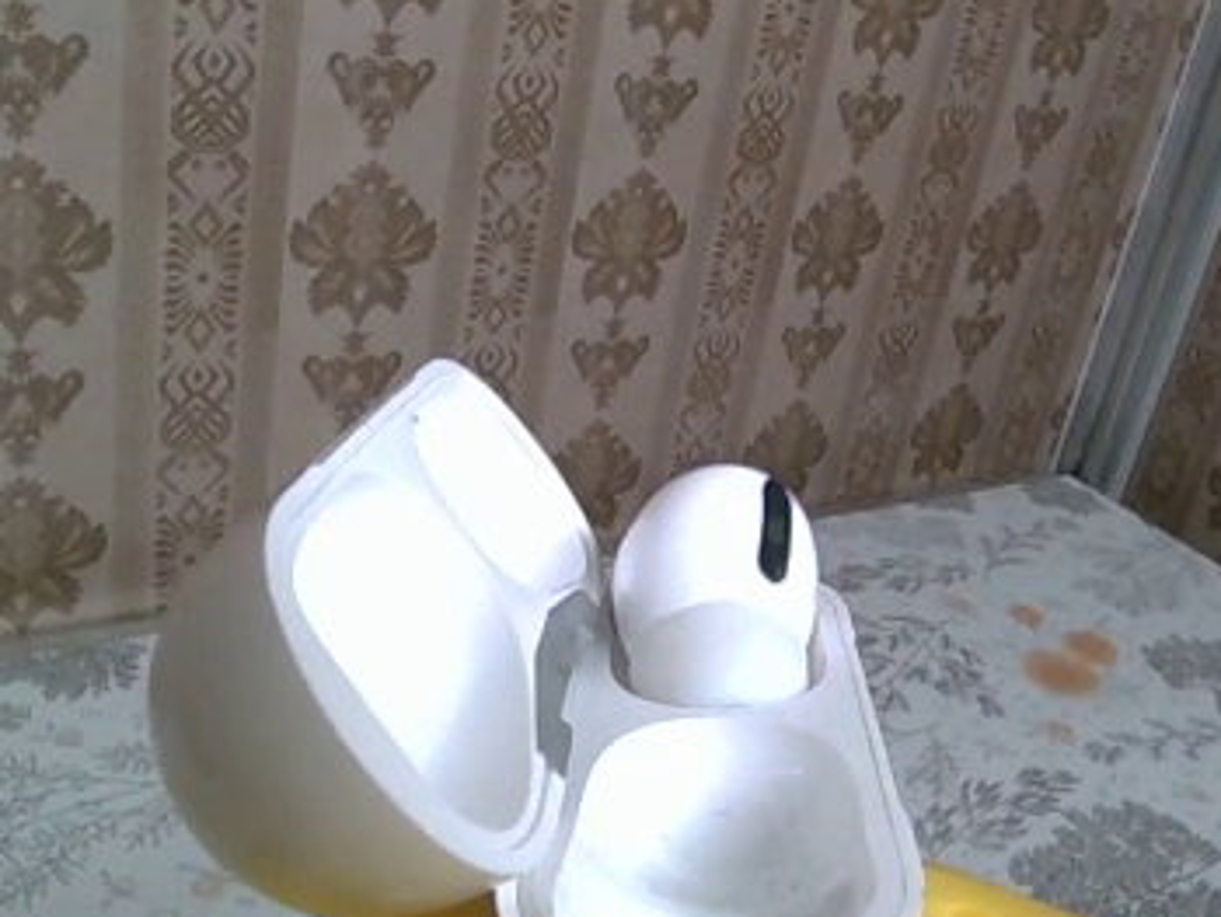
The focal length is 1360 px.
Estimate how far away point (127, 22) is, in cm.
50.7
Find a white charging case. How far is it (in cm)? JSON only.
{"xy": [395, 716], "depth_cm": 6.3}
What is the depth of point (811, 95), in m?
0.711
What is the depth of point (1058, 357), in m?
0.940
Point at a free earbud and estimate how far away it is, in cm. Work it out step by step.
Location: (713, 587)
Edge pixels: (612, 585), (814, 585)
Apparent size = 814 - 612 = 202 px
Real size ≈ 1.4 cm
Depth = focal length * real size / apparent size = 1360 * 1.4 / 202 = 9.4 cm
